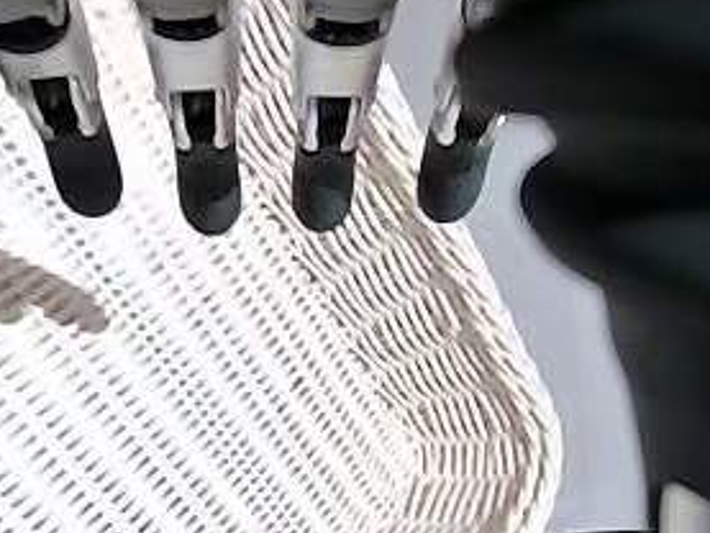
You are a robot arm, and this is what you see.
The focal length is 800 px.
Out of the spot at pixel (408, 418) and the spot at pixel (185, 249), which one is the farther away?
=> spot at pixel (408, 418)
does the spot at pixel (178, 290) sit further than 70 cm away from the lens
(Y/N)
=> N
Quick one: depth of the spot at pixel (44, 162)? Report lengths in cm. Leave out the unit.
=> 26.5
